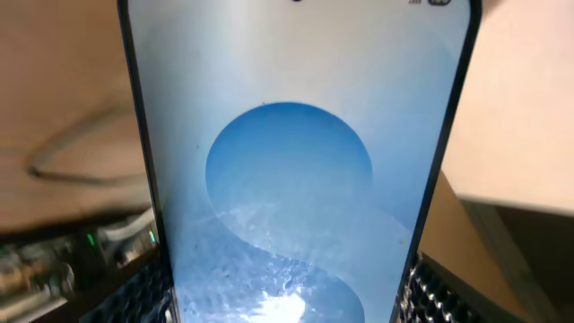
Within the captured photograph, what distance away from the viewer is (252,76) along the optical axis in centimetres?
7.1

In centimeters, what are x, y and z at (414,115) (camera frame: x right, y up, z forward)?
(3.1, 1.2, 7.2)

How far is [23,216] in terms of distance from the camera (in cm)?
34.8

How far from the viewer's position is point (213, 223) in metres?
0.09

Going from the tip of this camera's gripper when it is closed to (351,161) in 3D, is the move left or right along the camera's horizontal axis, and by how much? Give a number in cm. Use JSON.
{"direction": "right", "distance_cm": 1.7}

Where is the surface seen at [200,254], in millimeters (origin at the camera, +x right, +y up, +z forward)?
(-27, -28, 89)

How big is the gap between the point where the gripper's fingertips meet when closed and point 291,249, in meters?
0.01

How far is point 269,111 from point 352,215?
0.04 m

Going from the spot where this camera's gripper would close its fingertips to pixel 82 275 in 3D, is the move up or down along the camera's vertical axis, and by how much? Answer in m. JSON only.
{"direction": "down", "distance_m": 0.147}

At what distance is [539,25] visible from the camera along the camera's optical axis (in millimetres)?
386

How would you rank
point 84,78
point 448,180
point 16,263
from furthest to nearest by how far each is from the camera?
point 448,180, point 16,263, point 84,78

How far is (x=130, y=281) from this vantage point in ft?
0.24

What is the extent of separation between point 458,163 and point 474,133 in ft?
0.56

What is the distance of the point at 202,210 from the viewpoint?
0.08m

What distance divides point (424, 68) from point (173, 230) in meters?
0.08

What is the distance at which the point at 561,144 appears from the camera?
447 millimetres

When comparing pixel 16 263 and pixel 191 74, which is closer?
pixel 191 74

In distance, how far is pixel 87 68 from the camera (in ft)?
0.54

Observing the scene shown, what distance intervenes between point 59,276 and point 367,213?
553 millimetres

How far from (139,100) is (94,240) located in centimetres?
52.5

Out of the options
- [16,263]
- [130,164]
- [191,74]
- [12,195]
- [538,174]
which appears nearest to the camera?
[191,74]

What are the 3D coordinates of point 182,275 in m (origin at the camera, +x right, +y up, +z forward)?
(-0.034, -0.036, 0.092)

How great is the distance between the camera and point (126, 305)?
0.07 metres

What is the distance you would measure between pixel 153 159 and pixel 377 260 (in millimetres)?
71

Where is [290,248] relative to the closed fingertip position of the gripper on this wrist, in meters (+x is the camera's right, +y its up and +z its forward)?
(0.001, 0.008, -0.007)

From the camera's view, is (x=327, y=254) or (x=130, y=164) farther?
(x=130, y=164)

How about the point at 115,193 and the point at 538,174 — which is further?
the point at 538,174
